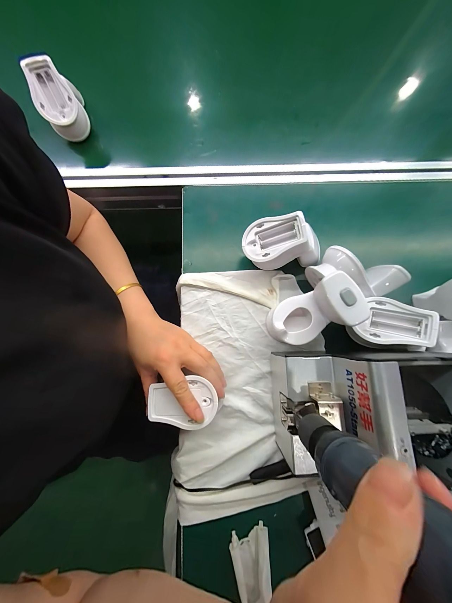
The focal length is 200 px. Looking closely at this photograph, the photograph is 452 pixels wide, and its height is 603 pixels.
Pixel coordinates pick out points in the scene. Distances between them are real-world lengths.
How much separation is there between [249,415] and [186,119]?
1100 millimetres

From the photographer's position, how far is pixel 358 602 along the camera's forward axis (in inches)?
2.85

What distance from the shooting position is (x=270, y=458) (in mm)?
289

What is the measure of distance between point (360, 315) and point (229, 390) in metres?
0.205

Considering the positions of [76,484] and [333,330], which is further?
[76,484]

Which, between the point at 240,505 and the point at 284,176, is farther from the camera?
the point at 284,176

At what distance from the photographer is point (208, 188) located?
417 millimetres

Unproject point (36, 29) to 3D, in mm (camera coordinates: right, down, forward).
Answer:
(-646, -926, 694)

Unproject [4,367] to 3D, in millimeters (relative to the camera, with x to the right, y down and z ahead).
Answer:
(-155, 46, 143)

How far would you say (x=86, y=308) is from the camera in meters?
0.204

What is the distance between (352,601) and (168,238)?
3.619ft

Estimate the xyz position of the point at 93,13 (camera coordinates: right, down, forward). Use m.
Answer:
(-0.428, -0.932, 0.661)

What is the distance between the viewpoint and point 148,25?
619mm

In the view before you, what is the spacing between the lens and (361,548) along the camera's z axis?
8.0cm

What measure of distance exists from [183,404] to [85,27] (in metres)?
1.202

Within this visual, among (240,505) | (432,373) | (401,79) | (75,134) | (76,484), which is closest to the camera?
(432,373)

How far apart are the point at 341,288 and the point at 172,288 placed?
0.369 metres

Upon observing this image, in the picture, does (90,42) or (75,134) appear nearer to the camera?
(75,134)

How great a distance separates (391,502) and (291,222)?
10.86 inches

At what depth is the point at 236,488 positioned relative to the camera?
0.273 m

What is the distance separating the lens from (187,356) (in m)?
0.264

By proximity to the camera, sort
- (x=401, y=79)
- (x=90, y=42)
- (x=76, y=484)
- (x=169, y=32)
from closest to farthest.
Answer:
1. (x=169, y=32)
2. (x=90, y=42)
3. (x=76, y=484)
4. (x=401, y=79)

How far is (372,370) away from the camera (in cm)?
18.3
